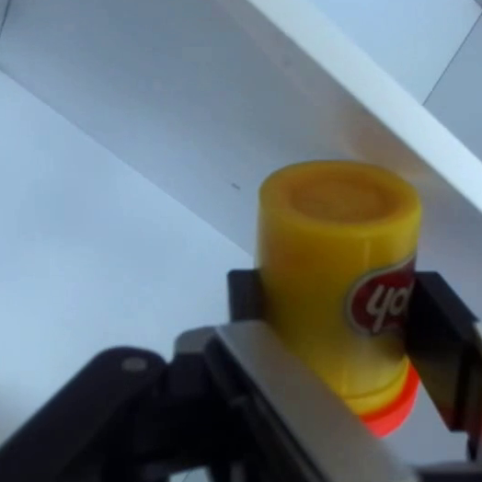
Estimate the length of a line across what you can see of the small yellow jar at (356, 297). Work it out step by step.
Physical size ≈ 3.2 cm
Edges: (265, 297), (409, 298)
Size in the image = √((409 - 265)² + (298 - 297)²) = 144 px
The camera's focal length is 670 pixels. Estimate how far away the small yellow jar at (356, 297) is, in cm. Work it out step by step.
Depth = focal length × physical size / size in the image = 670 × 3.2 / 144 = 14.9 cm
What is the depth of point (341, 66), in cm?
14.3
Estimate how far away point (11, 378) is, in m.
0.39
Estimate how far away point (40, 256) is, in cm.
38.9
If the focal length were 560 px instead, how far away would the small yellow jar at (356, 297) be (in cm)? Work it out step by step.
Depth = focal length × physical size / size in the image = 560 × 3.2 / 144 = 12.4 cm
